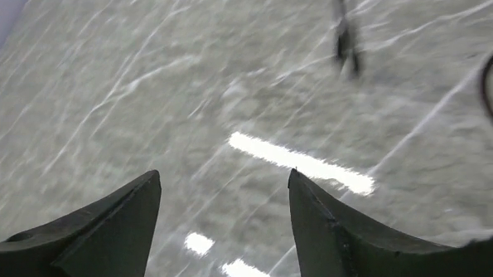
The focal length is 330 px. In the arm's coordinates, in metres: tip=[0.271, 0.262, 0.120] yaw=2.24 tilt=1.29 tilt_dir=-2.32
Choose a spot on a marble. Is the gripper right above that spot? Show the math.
Marble: at (176, 59)
Where the gripper would land: (302, 214)
Error right in the picture ≈ -0.126 m
Error up in the picture ≈ 0.176 m
Picture right, in the arm's axes = (cos(yaw), sin(yaw)) = (cos(2.24), sin(2.24)) = (-0.620, 0.784)
Picture up, in the arm's axes = (-sin(yaw), cos(yaw)) = (-0.784, -0.620)
Move = error right × picture right + error up × picture up = -0.126 × (-0.620, 0.784) + 0.176 × (-0.784, -0.620) = (-0.060, -0.208) m
New position = tip + move = (0.271, 0.262) + (-0.060, -0.208) = (0.211, 0.054) m
Length of the move = √((-0.060)² + (-0.208)²) = 0.216 m
Lined up (within 0.02 m)? 0.216 ≥ 0.02, so no
